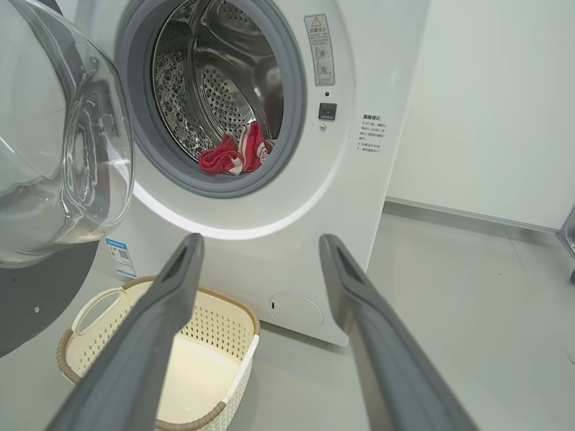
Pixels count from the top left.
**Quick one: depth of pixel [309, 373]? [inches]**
21.3 in, roughly.

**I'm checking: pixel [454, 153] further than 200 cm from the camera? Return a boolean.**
False

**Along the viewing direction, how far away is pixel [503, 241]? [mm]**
997 mm, roughly.

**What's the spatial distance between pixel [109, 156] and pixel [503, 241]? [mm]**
Straight line: 1125 mm.

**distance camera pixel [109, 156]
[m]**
Pixel [109, 156] sits about 0.310 m away.

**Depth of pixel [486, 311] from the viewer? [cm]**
Its depth is about 72.3 cm.

